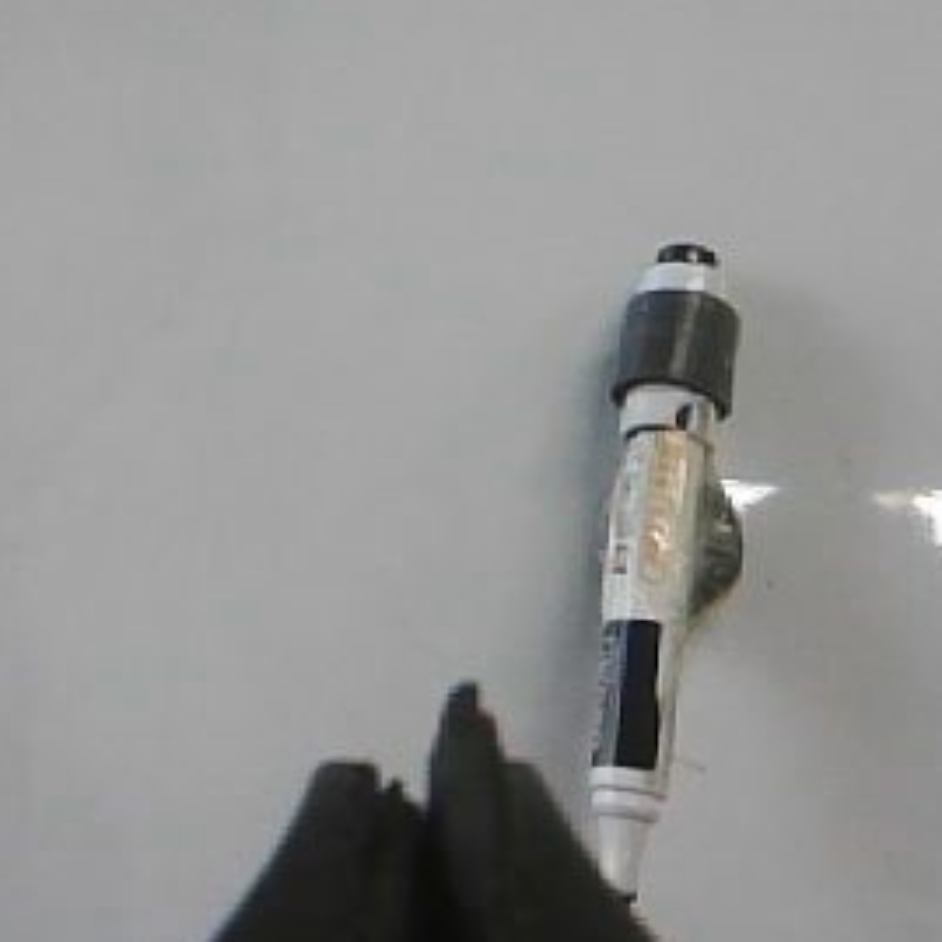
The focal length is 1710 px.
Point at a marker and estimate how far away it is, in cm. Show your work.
Position in the image: (660, 579)
Edge pixels: (653, 826), (690, 245)
Size in pixels = √((690 − 653)² + (826 − 245)²) = 582 px
Real size ≈ 11.8 cm
Distance = focal length × real size ÷ size in pixels = 1710 × 11.8 ÷ 582 = 34.7 cm
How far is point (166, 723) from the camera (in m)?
0.362
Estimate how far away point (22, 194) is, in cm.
37.8
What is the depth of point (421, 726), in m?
0.358
